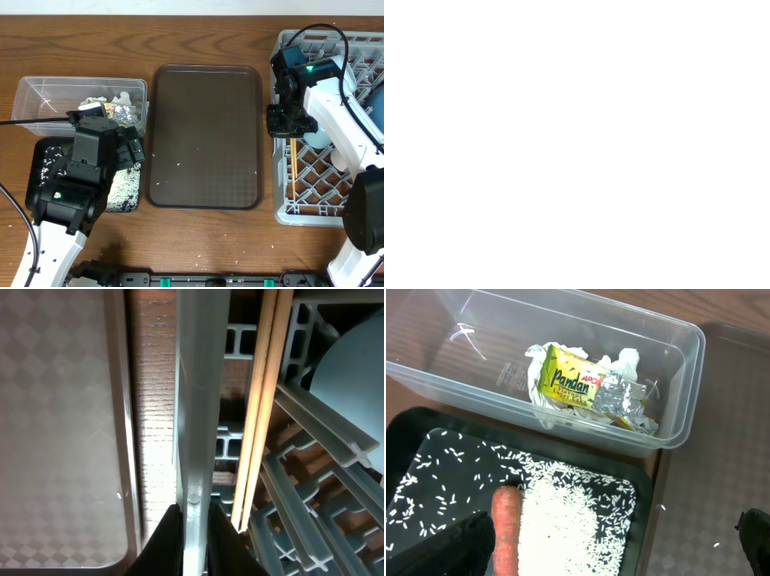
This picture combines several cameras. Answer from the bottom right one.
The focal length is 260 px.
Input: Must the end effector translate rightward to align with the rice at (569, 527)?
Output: no
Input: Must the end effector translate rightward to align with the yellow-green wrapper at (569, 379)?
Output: no
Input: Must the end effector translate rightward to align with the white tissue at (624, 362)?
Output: yes
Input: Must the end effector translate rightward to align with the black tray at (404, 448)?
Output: no
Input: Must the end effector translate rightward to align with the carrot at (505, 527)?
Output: no
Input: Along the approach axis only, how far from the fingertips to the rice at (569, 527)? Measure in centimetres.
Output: 13.0cm
